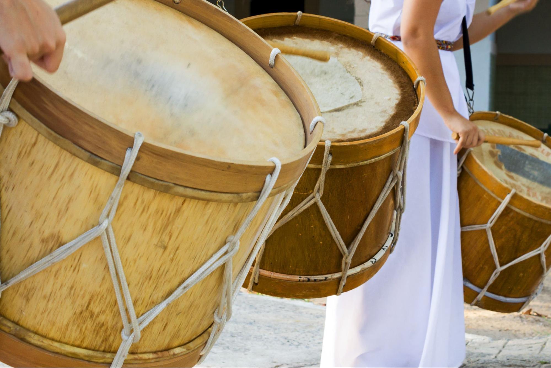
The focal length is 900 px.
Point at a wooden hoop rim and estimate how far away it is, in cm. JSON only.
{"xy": [382, 45], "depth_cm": 217.8}
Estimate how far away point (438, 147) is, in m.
2.398
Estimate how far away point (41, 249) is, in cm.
143.7
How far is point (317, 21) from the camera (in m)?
2.212
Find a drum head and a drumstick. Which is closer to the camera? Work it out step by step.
Drum head: pixel (350, 82), depth: about 210.5 cm
Drumstick: pixel (506, 140), depth: about 241.9 cm
Compare the depths: 210.5 < 241.9
Closer: drum head
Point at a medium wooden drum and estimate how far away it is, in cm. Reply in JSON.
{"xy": [343, 159], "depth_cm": 190.1}
